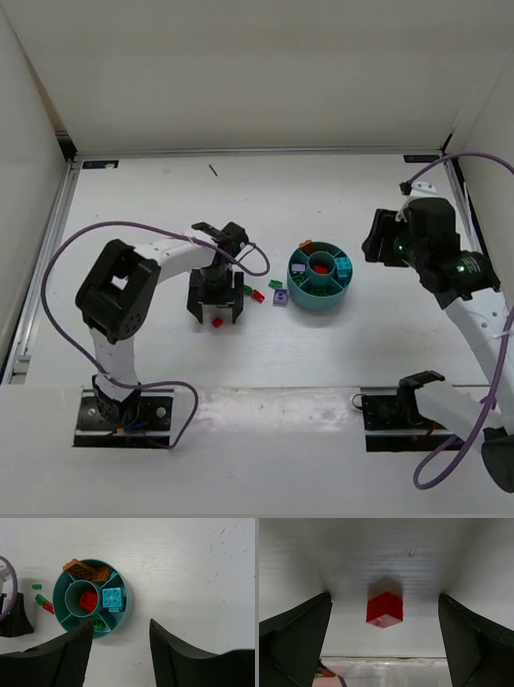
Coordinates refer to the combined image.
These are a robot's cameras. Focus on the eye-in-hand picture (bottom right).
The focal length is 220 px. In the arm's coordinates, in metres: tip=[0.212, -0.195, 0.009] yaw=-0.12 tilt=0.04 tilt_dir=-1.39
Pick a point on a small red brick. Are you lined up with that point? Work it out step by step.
Small red brick: at (384, 610)
Spot straight below the gripper: (383, 599)
Error right in the picture ≈ 0.001 m
Error up in the picture ≈ 0.004 m
Picture right, in the arm's axes = (cos(yaw), sin(yaw)) = (cos(-0.12), sin(-0.12)) = (0.993, -0.120)
Picture up, in the arm's axes = (-sin(yaw), cos(yaw)) = (0.120, 0.993)
Move = error right * picture right + error up * picture up = 0.001 * (0.993, -0.120) + 0.004 * (0.120, 0.993) = (0.001, 0.004) m
Target = tip + move = (0.212, -0.195) + (0.001, 0.004) = (0.213, -0.191) m
Length of the move = sqrt(0.001^2 + 0.004^2) = 0.004 m
Lined up (within 0.02 m)? 0.004 < 0.02, so yes
